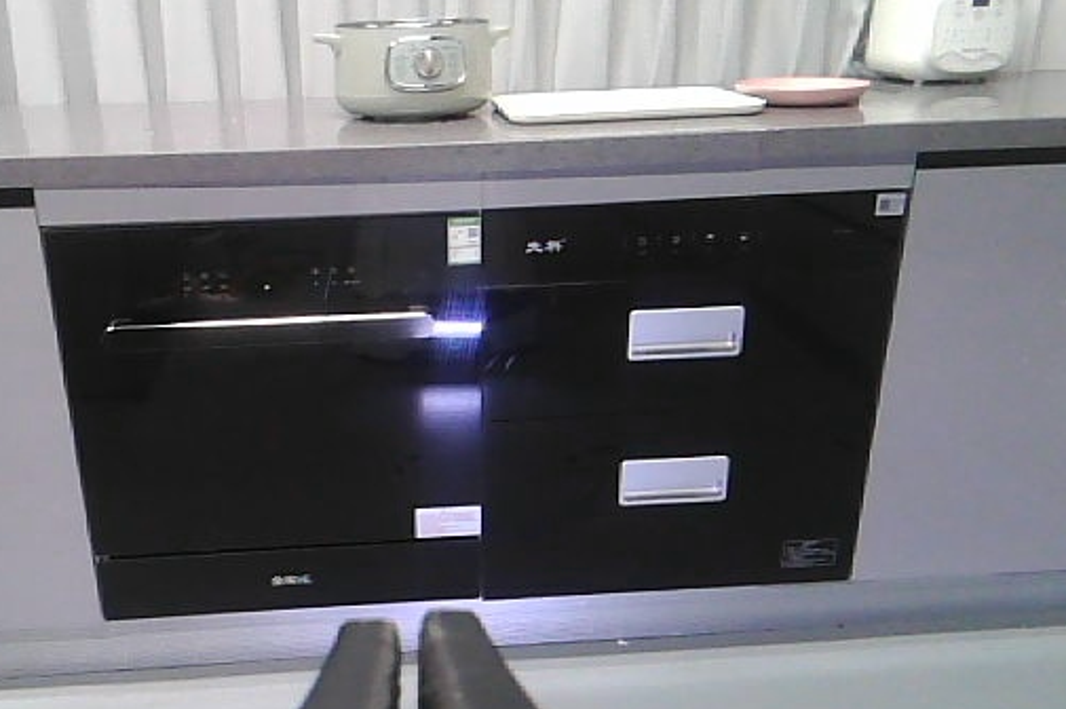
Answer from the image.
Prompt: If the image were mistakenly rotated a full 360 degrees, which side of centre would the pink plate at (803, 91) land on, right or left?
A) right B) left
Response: A

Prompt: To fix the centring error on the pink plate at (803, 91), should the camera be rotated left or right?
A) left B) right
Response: B

